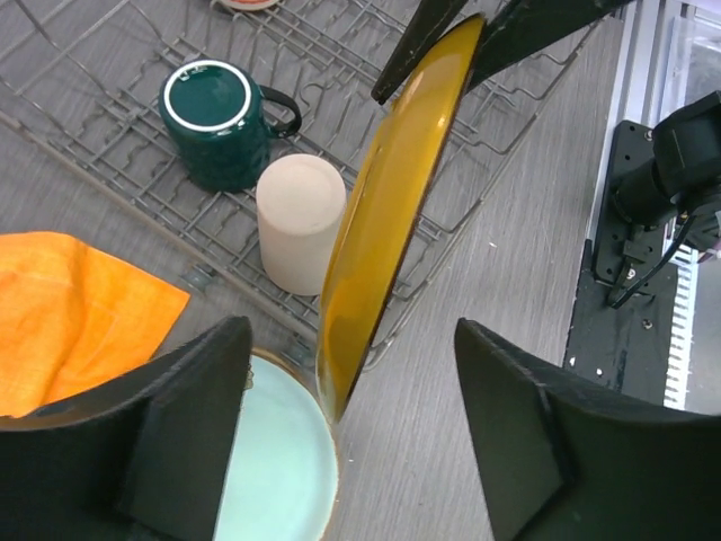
[request] If an object sitting exactly at the photo's centre swapped places with the dark teal mug, which way would the dark teal mug move, right or left?
[reply] right
[request] After turning this image 90 degrees to the left, is the dark teal mug in the bottom or top half?
[reply] bottom
